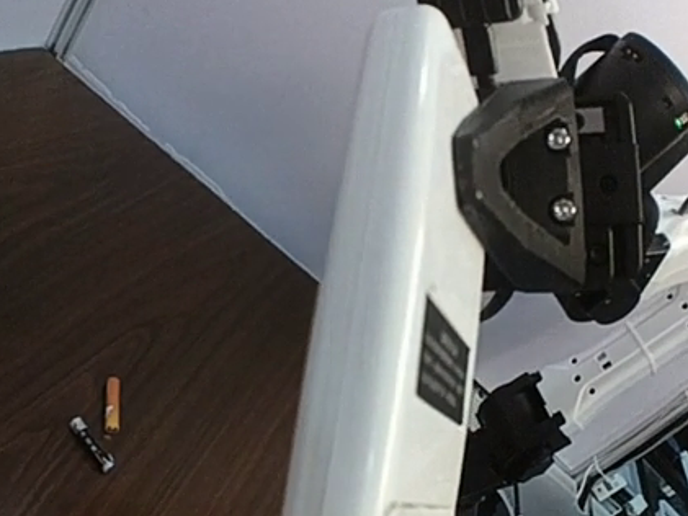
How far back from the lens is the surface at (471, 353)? roughly 0.109 meters
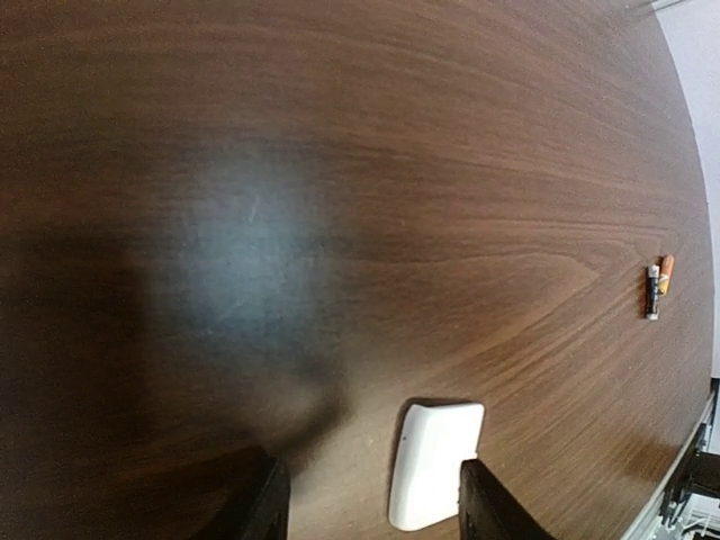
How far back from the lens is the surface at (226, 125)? roughly 0.097 meters
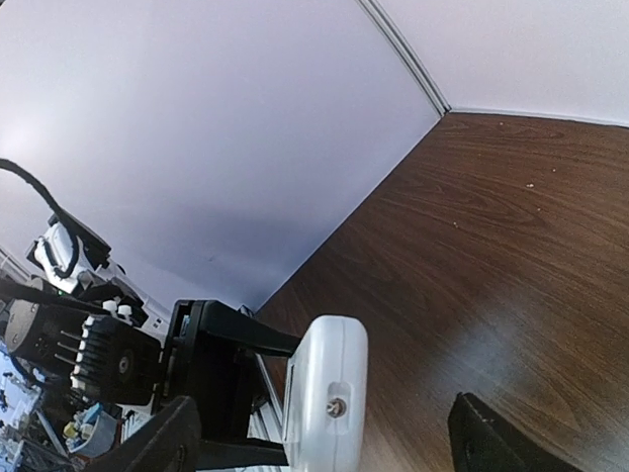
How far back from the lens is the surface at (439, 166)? roughly 0.664 meters
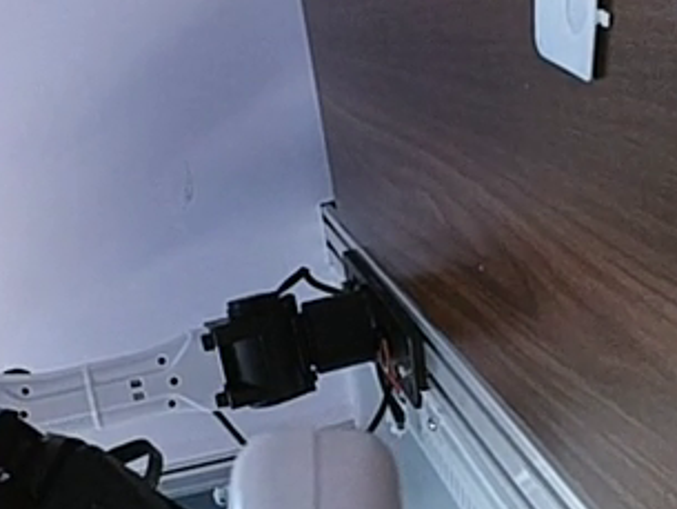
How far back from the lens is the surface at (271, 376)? roughly 0.587 meters
